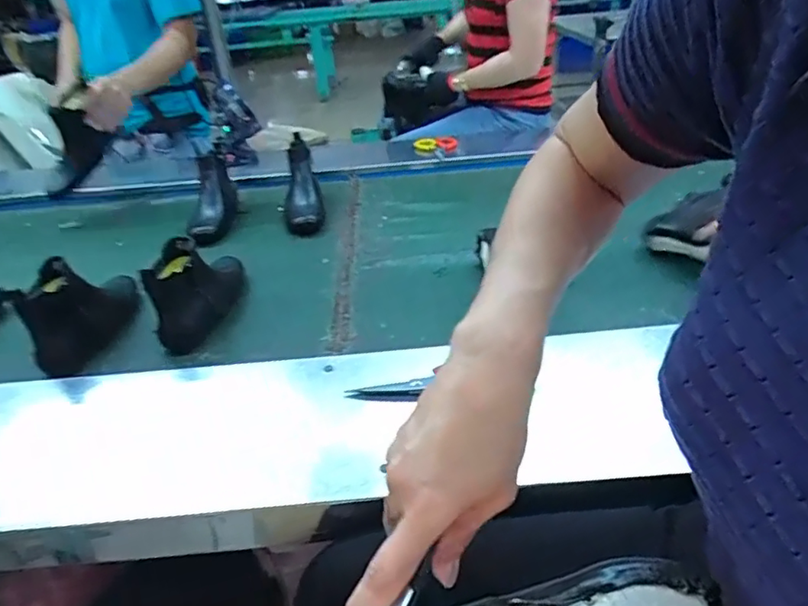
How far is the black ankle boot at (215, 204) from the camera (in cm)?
118.9
